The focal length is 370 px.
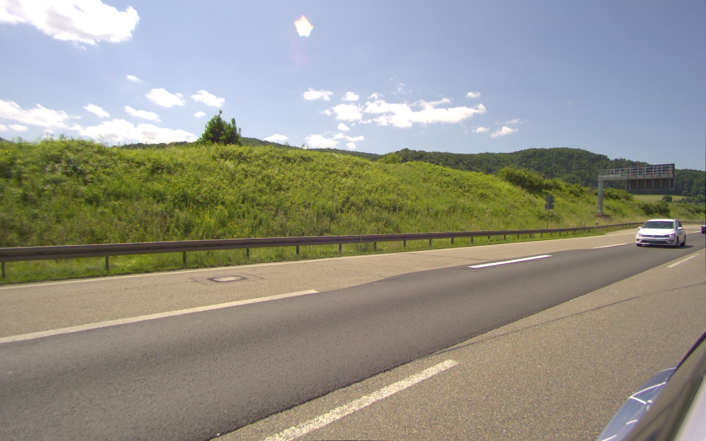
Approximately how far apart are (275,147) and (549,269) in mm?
18447

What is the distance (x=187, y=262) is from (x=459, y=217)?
2103cm

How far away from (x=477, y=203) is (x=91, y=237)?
27.5 meters

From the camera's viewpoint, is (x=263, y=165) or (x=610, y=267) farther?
(x=263, y=165)

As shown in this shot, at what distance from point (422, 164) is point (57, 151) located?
31.0 metres

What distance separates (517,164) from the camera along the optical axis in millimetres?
52661

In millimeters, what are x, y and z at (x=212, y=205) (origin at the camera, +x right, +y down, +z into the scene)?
(-5908, -457, 15914)

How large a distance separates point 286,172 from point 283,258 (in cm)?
1000

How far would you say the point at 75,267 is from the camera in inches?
378

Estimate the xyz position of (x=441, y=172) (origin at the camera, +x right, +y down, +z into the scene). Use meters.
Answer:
(9.45, -4.30, 37.20)

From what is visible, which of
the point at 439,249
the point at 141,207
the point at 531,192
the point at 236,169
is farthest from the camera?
the point at 531,192

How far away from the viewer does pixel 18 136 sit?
14570 mm

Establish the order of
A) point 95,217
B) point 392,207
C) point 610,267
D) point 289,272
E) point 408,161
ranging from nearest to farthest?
1. point 289,272
2. point 610,267
3. point 95,217
4. point 392,207
5. point 408,161

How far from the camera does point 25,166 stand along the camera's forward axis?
13374mm

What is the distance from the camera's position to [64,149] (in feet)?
49.4

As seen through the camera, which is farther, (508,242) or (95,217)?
(508,242)

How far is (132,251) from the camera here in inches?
394

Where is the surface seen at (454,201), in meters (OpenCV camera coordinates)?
(8.62, -1.18, 29.72)

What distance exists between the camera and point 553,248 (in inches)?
684

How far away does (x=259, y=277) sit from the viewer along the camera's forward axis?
29.3 ft

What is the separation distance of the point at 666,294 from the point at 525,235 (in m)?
20.0

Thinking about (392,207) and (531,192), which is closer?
(392,207)

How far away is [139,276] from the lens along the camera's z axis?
9044 mm
